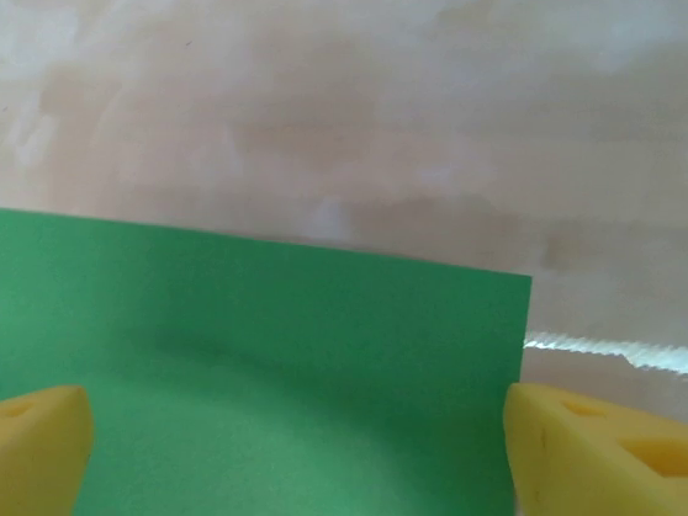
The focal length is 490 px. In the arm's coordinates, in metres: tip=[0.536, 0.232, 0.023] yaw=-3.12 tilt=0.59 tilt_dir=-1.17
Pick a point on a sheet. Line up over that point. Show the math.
Sheet: pixel (270, 356)
Spot straight below the gripper: (307, 396)
Error right in the picture ~ -0.008 m
Error up in the picture ~ 0.008 m
Picture right, in the arm's axes = (cos(yaw), sin(yaw)) = (cos(-3.12), sin(-3.12)) = (-1.000, -0.022)
Picture up, in the arm's axes = (-sin(yaw), cos(yaw)) = (0.022, -1.000)
Move = error right * picture right + error up * picture up = -0.008 * (-1.000, -0.022) + 0.008 * (0.022, -1.000) = (0.008, -0.008) m
New position = tip + move = (0.536, 0.232) + (0.008, -0.008) = (0.544, 0.224) m
Length of the move = sqrt(0.008**2 + (-0.008)**2) = 0.011 m
Lined up already (within 0.02 m)? 0.011 < 0.02, so yes
